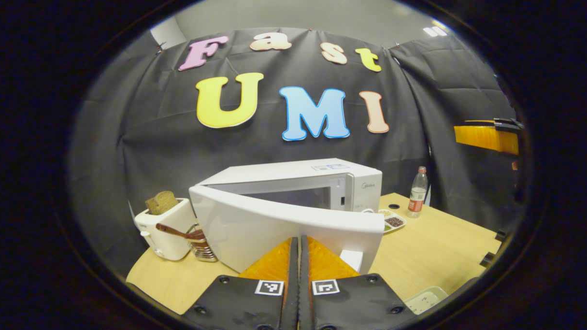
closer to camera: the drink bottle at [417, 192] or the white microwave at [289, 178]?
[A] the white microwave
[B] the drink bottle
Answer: [A]
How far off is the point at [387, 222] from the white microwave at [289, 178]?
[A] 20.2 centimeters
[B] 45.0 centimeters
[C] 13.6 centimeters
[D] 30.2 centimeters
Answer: [B]
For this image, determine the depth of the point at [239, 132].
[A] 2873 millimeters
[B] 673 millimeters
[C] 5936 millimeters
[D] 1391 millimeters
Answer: [B]
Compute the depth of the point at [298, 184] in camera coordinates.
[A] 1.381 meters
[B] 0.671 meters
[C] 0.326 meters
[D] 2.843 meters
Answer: [C]
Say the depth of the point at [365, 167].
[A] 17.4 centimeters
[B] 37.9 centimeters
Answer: [B]
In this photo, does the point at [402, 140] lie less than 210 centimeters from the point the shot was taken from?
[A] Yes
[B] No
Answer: [A]
